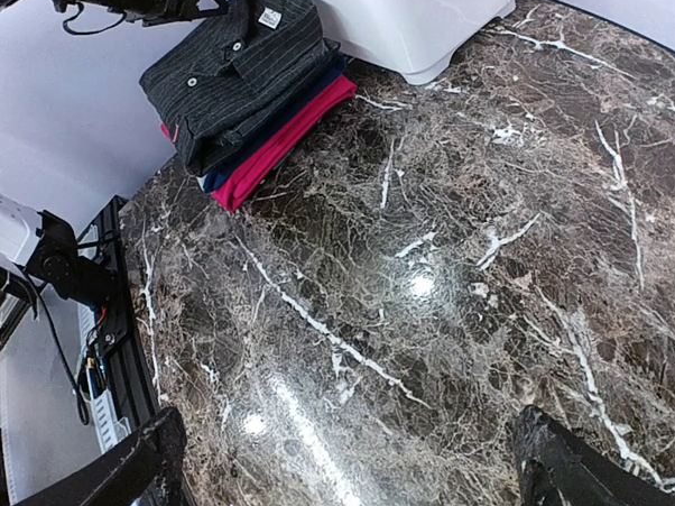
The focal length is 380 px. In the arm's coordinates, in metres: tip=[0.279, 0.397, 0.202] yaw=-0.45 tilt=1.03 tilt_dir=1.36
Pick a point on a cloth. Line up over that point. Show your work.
Cloth: at (248, 176)
Going straight down, the gripper lands at: (448, 436)
Error right in the picture ≈ -0.189 m
Error up in the picture ≈ 0.275 m
Picture right, in the arm's axes = (cos(yaw), sin(yaw)) = (cos(-0.45), sin(-0.45)) = (0.900, -0.435)
Picture up, in the arm's axes = (-sin(yaw), cos(yaw)) = (0.435, 0.900)
Move = error right × picture right + error up × picture up = -0.189 × (0.900, -0.435) + 0.275 × (0.435, 0.900) = (-0.050, 0.330) m
New position = tip + move = (0.279, 0.397) + (-0.050, 0.330) = (0.229, 0.727) m
Length of the move = √((-0.050)² + 0.330²) = 0.334 m
Lined up to begin with (within 0.02 m)? 0.334 ≥ 0.02, so no
